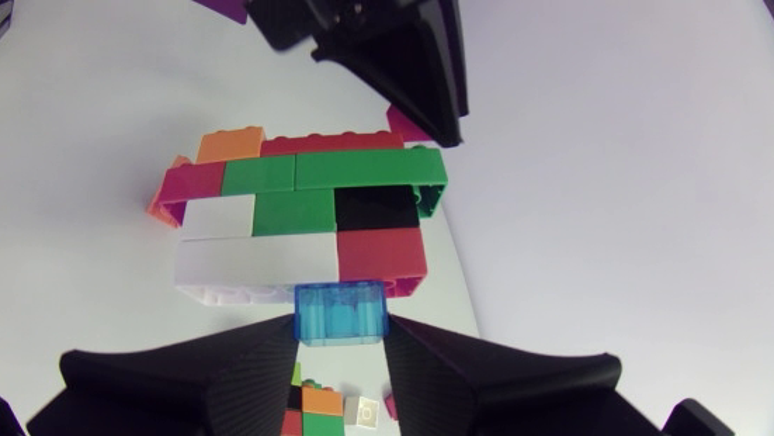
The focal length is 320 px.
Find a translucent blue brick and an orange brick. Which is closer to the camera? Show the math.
Translucent blue brick: at (340, 308), depth ≈ 10.3 cm
Orange brick: at (322, 401), depth ≈ 20.2 cm
Depths: 10.3 < 20.2
Closer: translucent blue brick
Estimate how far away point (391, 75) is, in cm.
10.7
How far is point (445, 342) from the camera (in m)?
0.066
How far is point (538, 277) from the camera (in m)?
0.580
